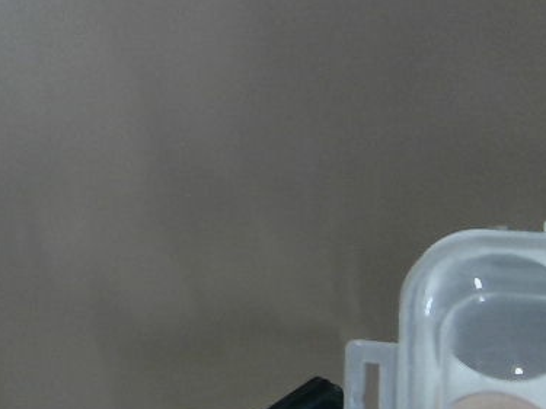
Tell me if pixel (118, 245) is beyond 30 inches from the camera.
No
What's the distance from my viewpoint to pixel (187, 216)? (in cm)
31.3 centimetres
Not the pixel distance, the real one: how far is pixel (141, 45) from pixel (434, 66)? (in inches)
5.5 inches
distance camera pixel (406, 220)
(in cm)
26.6 centimetres
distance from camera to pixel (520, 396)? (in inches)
8.5 inches
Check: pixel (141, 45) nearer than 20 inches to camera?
Yes
